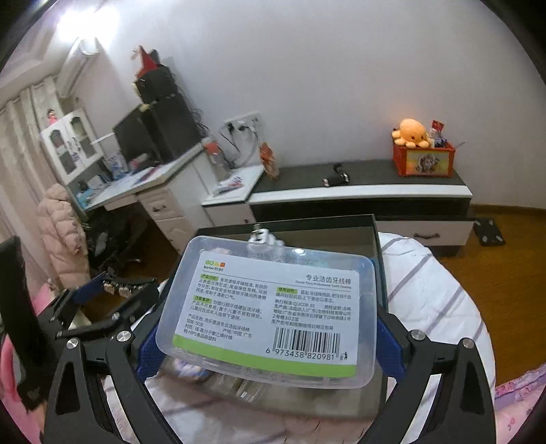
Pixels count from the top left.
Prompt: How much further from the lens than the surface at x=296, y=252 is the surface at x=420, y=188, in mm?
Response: 697 millimetres

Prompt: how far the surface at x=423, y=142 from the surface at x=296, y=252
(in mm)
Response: 1048 millimetres

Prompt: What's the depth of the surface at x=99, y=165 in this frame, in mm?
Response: 1729 millimetres

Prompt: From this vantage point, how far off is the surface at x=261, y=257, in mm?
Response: 88 millimetres

